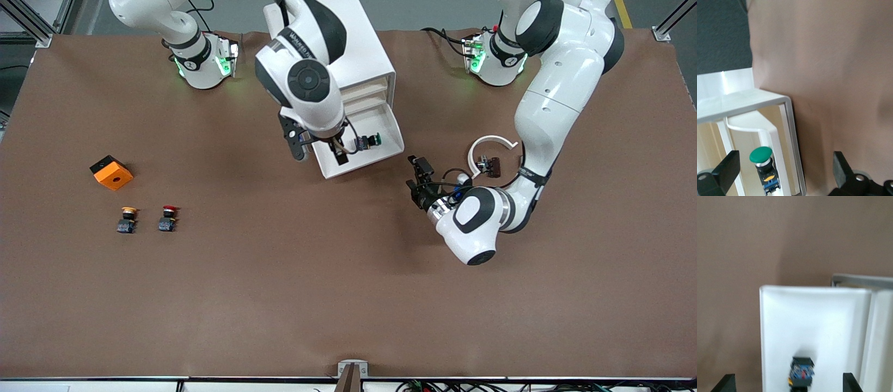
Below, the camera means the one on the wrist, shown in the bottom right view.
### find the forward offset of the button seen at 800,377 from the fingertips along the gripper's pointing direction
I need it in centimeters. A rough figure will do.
12 cm

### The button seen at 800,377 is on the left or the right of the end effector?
right

